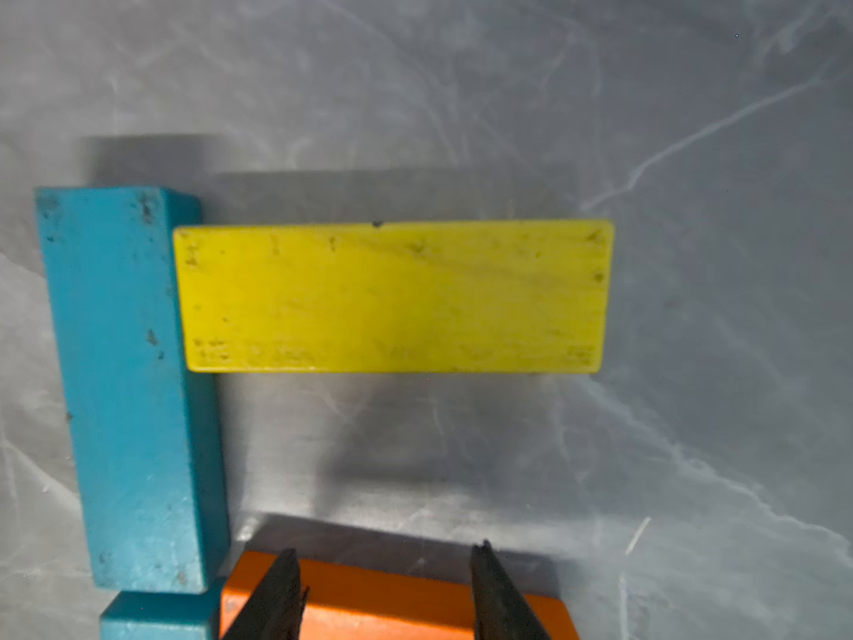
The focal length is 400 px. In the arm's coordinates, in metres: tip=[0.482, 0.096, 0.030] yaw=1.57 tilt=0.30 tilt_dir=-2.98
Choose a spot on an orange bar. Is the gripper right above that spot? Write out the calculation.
Orange bar: pixel (385, 617)
Spot straight below the gripper: (392, 533)
Error right in the image ≈ -0.001 m
Error up in the image ≈ -0.013 m
Image right, in the arm's axes = (cos(yaw), sin(yaw)) = (cos(1.57), sin(1.57)) = (0.001, 1.000)
Image up, in the arm's axes = (-sin(yaw), cos(yaw)) = (-1.000, 0.001)
Move = error right × image right + error up × image up = -0.001 × (0.001, 1.000) + (-0.013) × (-1.000, 0.001) = (0.013, -0.001) m
Goal = tip + move = (0.482, 0.096) + (0.013, -0.001) = (0.495, 0.095) m
Length of the move = √(0.013² + (-0.001)²) = 0.013 m
Lined up (within 0.02 m)? 0.013 < 0.02, so yes
